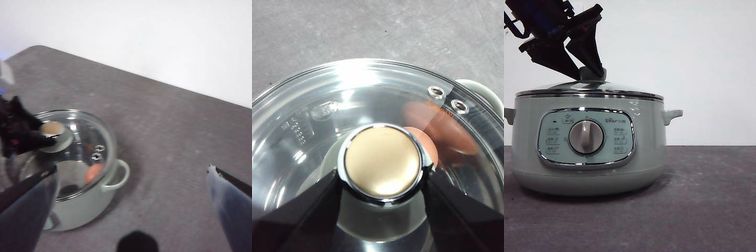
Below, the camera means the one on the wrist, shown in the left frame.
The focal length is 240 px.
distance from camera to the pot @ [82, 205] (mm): 440
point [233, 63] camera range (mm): 742
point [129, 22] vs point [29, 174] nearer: point [29, 174]
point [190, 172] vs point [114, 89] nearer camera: point [190, 172]
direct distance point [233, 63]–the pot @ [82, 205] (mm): 621
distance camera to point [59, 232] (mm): 505
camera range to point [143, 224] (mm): 519
